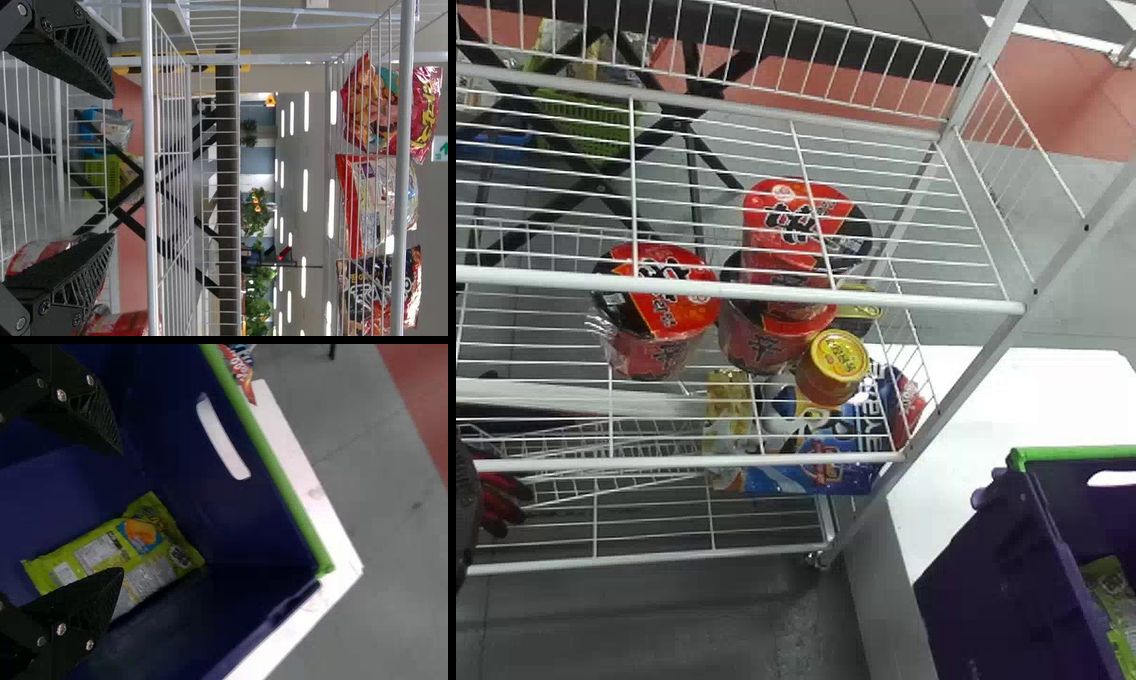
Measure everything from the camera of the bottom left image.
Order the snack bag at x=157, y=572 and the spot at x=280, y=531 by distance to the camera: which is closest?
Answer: spot at x=280, y=531
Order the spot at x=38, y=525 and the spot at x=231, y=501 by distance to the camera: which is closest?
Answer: spot at x=231, y=501
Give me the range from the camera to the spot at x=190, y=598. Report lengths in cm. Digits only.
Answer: 40.6
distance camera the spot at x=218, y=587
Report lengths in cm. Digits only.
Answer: 40.0
